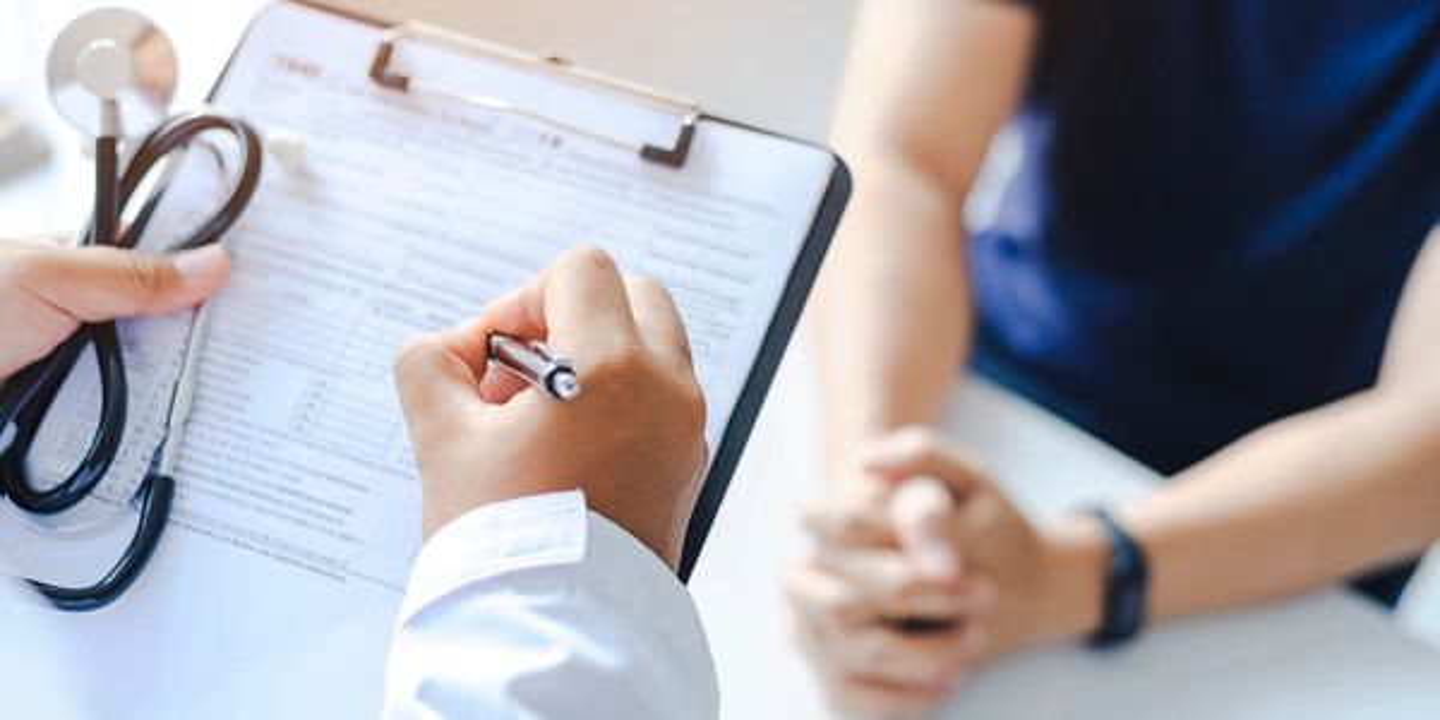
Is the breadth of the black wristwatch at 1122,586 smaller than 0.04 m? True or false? True
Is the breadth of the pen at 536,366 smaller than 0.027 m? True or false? True
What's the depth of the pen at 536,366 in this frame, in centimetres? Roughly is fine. About 63 cm.
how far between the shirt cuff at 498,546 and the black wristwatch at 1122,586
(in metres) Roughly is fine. 0.30 m or so.
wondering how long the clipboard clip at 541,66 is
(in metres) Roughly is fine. It's about 0.13 m long.
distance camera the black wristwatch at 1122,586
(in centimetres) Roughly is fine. Its depth is about 79 cm.
